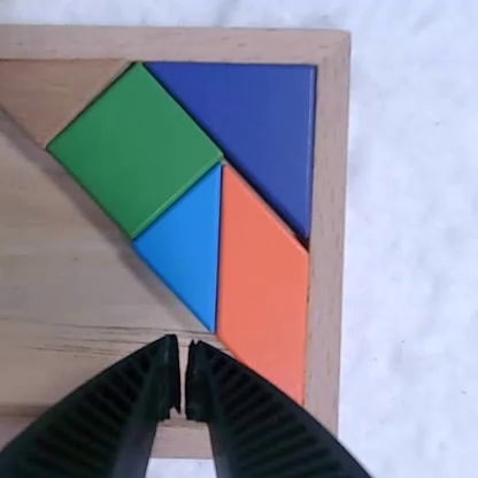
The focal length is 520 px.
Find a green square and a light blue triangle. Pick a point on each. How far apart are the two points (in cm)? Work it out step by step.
Green square: at (137, 148), depth ≈ 14.1 cm
Light blue triangle: at (184, 246), depth ≈ 14.1 cm
Offset across the image ≈ 2.9 cm
Depth offset = 14.1 − 14.1 = 0.0 cm
Total distance = √(offset across the image² + depth offset²) = √(2.9² + 0.0²) = 2.9 cm
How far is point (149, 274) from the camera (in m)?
0.149
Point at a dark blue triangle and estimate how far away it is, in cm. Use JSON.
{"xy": [256, 121], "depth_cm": 14.1}
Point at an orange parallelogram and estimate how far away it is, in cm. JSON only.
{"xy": [264, 282], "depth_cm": 14.2}
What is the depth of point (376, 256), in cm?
15.2
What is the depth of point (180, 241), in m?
0.141
